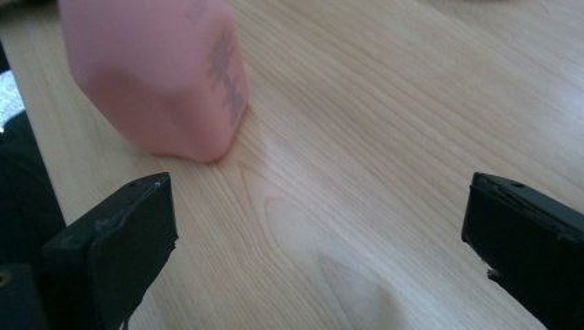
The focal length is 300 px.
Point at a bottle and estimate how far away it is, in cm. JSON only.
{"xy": [157, 68], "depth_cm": 12.6}
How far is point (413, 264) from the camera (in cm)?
14.7
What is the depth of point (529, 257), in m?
0.067
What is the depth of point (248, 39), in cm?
25.5
